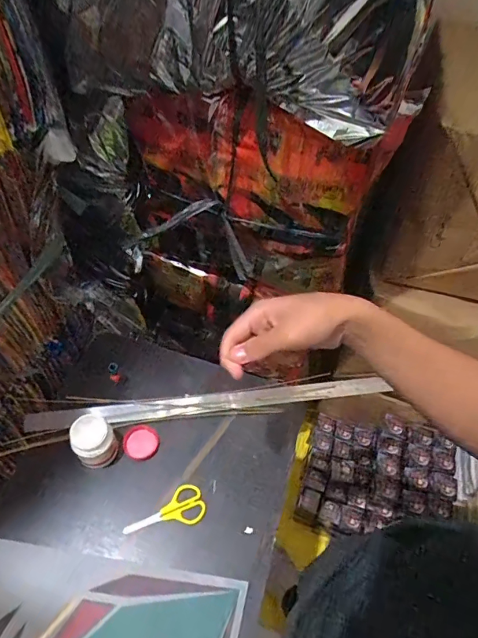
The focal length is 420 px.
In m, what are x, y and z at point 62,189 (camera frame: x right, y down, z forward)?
(-0.348, -0.256, 0.833)

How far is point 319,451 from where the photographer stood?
1.314 metres

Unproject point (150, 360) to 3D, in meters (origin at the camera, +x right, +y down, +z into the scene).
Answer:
(-0.155, 0.072, 0.738)

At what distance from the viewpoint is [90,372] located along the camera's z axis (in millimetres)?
891

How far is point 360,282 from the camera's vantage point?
95.8 centimetres

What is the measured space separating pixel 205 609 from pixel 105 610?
0.421 ft

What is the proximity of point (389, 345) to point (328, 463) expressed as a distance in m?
0.972

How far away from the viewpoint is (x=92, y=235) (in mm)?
923

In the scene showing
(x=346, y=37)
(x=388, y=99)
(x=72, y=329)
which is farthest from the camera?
(x=72, y=329)

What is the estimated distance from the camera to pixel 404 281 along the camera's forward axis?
36.52 inches

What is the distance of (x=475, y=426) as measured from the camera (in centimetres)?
41.1

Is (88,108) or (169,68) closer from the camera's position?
(169,68)

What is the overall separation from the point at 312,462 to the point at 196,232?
33.60 inches

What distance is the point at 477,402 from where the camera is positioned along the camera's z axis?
0.402m

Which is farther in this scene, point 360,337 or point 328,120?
point 328,120

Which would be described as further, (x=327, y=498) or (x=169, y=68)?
(x=327, y=498)

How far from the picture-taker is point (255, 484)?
0.654m

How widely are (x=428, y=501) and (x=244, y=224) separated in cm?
90.9

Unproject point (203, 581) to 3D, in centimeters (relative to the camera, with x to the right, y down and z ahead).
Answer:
(-4.8, 35.3, 56.9)

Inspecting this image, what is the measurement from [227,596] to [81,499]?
0.246 meters

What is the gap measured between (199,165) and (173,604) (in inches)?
23.94

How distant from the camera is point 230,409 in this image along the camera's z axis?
0.713 m

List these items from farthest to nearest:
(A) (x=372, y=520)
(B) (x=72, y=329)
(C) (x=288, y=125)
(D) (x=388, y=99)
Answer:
1. (A) (x=372, y=520)
2. (B) (x=72, y=329)
3. (C) (x=288, y=125)
4. (D) (x=388, y=99)
